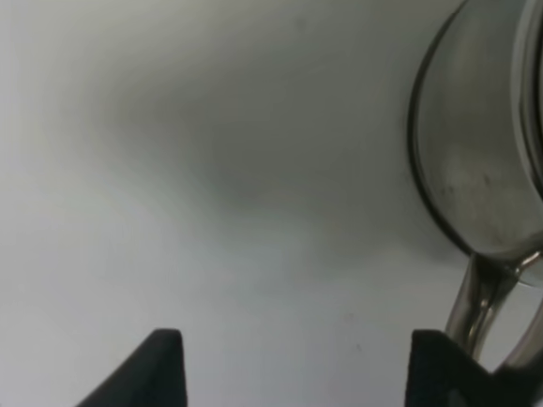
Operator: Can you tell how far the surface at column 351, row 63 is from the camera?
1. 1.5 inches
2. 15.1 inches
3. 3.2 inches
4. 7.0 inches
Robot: 4
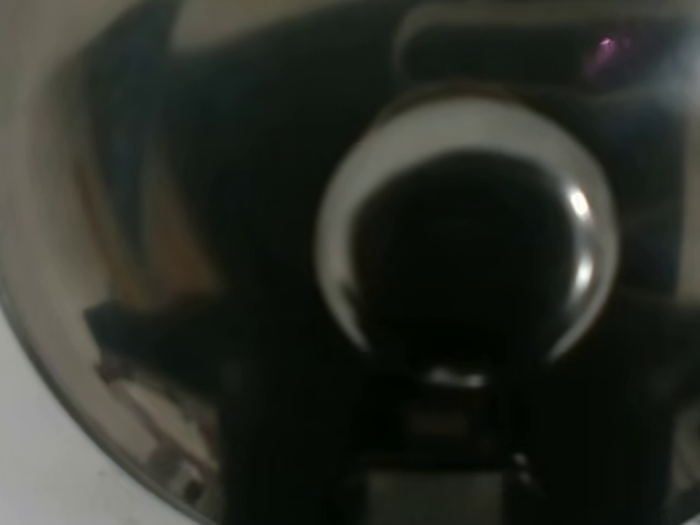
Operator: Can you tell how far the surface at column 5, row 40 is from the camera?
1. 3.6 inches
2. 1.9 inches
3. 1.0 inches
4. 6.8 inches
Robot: 4
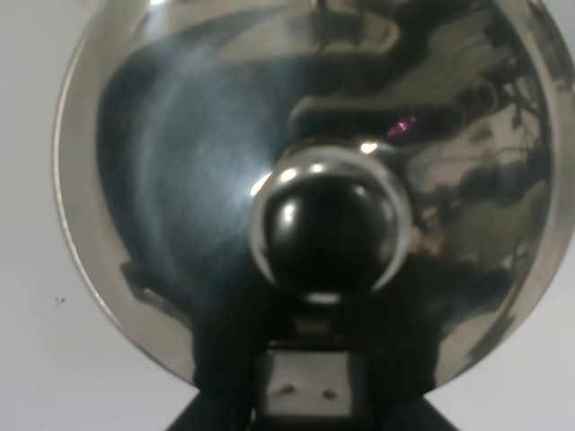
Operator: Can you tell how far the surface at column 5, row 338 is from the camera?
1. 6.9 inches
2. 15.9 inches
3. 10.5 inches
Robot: 3
